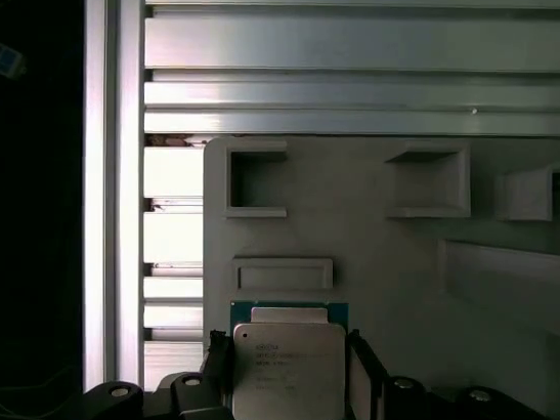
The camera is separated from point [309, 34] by 250 millimetres.
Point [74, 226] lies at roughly 1053 millimetres from the camera.
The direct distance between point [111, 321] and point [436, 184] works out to 211 millimetres.
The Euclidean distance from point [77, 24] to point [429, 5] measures 1087 millimetres.
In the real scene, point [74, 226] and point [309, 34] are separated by 994 millimetres, point to point.
